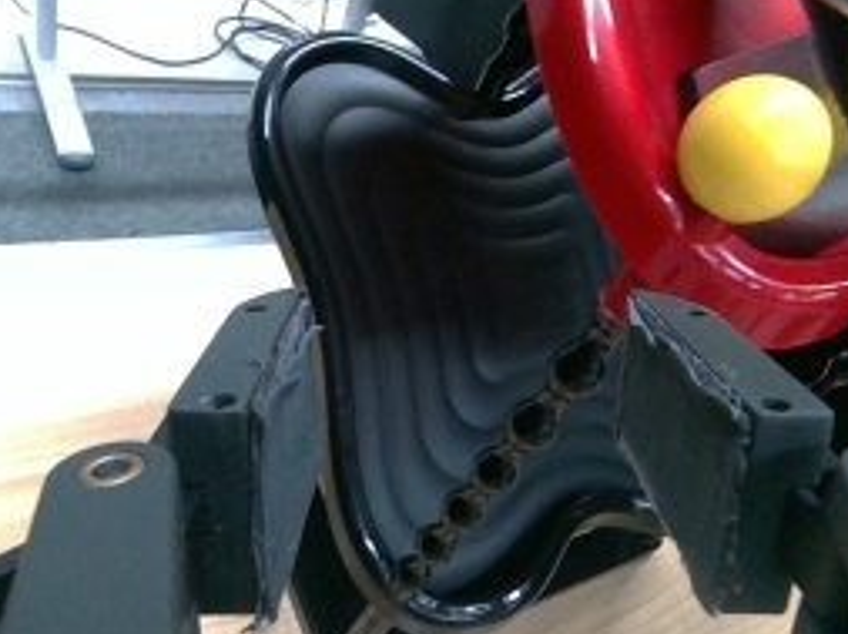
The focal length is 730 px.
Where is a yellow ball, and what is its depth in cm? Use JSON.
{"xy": [755, 135], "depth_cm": 15.2}
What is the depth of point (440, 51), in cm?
218.2
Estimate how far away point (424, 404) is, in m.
0.363
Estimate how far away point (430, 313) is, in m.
0.378
